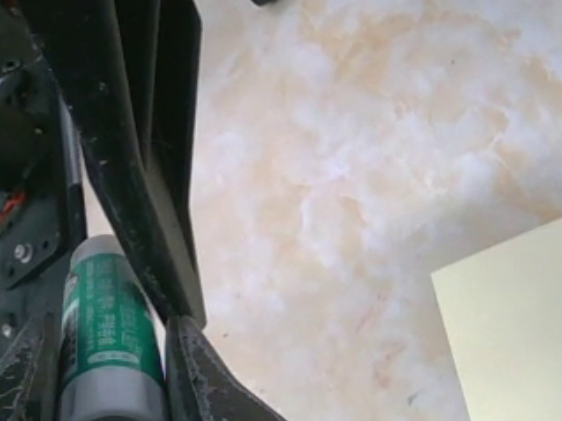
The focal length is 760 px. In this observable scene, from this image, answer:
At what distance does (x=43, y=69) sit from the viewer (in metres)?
0.571

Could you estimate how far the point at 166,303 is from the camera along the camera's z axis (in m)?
0.150

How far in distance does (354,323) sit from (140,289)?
0.625ft

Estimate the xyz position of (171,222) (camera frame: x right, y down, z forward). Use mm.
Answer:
(-23, 3, 158)

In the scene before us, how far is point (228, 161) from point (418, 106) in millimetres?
112

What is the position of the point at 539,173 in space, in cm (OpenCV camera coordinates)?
(9.3, -1.3, 30.1)

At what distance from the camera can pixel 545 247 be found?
0.289 metres

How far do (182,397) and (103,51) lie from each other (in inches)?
2.35

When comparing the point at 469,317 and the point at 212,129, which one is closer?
the point at 469,317

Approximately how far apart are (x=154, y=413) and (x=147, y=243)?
5.5 cm

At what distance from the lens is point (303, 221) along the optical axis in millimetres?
367

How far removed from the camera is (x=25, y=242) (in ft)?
1.667

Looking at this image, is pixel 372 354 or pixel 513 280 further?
pixel 372 354

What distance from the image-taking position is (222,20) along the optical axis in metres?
0.453

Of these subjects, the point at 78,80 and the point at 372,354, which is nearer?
the point at 78,80

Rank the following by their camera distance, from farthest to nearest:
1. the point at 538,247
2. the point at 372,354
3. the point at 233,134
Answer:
1. the point at 233,134
2. the point at 372,354
3. the point at 538,247

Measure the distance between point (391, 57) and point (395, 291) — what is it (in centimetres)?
11.1

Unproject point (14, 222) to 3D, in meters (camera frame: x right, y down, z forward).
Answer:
(-0.191, 0.009, 0.526)

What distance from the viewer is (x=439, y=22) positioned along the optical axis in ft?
1.155

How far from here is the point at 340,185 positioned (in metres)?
0.359

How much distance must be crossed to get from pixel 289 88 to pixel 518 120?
12.6 centimetres

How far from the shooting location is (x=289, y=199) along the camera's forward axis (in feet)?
1.235

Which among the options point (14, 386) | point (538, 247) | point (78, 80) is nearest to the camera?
point (14, 386)
